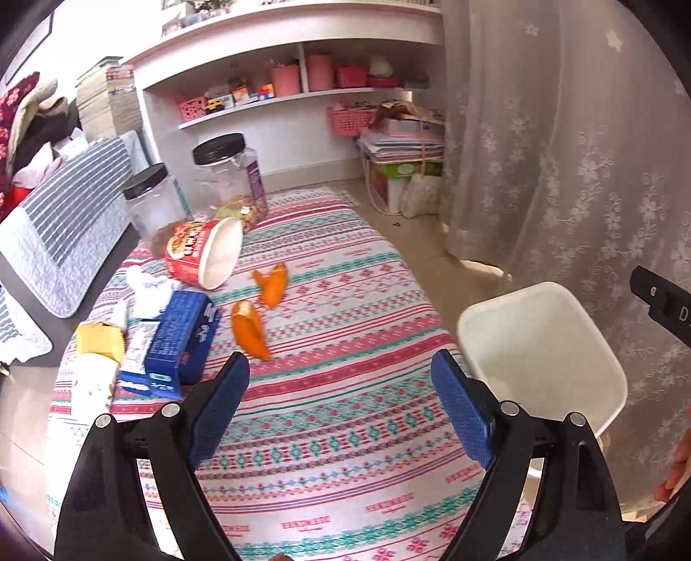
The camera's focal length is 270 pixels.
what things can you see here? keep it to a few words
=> table, jars, red paper cup, orange peel, blue box, white bin, curtain, shelves
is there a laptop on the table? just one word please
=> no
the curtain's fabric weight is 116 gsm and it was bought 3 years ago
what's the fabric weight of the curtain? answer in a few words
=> 116 gsm
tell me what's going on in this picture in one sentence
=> a gripper is held over a cloth-covered table with some jars, a tipped cup and orange peel on it, next to an empty white bin and a sheer curtain.
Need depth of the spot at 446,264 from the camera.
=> 73.1 cm
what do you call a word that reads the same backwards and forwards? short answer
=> a palindrome
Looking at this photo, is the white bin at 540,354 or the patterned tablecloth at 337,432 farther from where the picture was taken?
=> The white bin
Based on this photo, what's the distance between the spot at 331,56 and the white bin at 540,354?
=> 108.9 cm
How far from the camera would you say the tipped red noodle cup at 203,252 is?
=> 30.8 cm
